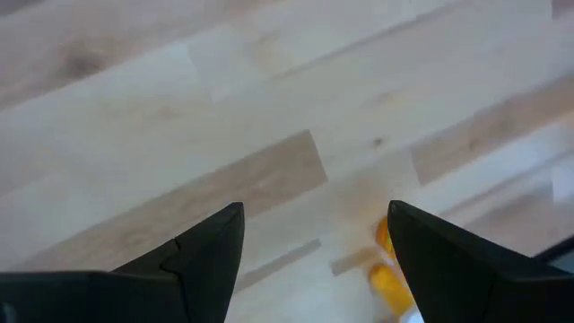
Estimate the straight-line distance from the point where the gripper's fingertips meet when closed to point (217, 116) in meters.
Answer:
0.122

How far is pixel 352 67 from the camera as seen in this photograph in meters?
0.214

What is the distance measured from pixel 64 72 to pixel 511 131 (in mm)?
351

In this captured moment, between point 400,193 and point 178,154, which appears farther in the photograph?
point 400,193

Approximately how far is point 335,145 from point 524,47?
7.18 inches

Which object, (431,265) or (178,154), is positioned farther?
(178,154)

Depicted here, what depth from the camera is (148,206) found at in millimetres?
208

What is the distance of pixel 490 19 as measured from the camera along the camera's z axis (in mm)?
228

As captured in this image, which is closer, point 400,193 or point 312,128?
point 312,128

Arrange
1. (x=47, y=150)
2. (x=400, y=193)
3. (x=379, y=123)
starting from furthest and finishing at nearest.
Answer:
(x=400, y=193) → (x=379, y=123) → (x=47, y=150)

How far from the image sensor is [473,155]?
25.9cm

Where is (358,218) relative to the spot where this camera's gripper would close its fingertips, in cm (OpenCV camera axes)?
(4.9, 2.7, 13.9)

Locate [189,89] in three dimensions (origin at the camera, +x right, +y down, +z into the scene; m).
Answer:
(-0.067, -0.050, 0.194)

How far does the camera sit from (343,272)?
0.260m

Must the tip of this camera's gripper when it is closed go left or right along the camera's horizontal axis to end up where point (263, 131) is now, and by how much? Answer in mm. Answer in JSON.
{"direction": "left", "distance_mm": 29}

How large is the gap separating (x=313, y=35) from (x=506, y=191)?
23.7 cm

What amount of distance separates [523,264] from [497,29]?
9.67 inches

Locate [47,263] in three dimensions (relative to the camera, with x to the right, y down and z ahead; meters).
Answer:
(-0.171, 0.070, 0.202)

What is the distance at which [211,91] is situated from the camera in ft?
0.647

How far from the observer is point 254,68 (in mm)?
199

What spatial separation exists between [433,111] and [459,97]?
0.026m

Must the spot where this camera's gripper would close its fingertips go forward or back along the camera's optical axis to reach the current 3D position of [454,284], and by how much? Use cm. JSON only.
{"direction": "back", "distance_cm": 4.0}

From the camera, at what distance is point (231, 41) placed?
0.192m

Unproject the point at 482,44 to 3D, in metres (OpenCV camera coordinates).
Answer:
(0.156, -0.097, 0.232)

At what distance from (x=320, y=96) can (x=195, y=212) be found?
126 mm

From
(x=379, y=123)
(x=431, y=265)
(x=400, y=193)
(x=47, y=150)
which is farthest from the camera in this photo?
(x=400, y=193)

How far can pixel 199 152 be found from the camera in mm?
206
